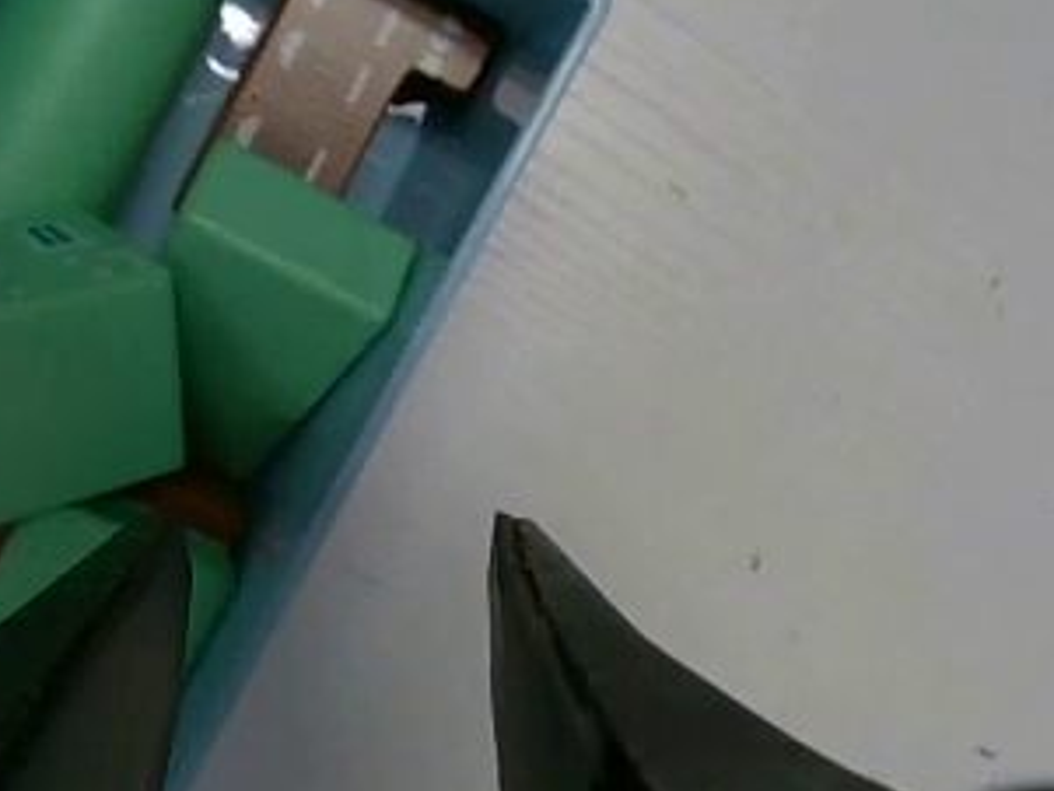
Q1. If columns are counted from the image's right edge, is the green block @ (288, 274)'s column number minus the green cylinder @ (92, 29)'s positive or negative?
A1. negative

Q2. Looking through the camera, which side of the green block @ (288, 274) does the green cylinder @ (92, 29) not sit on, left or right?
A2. right

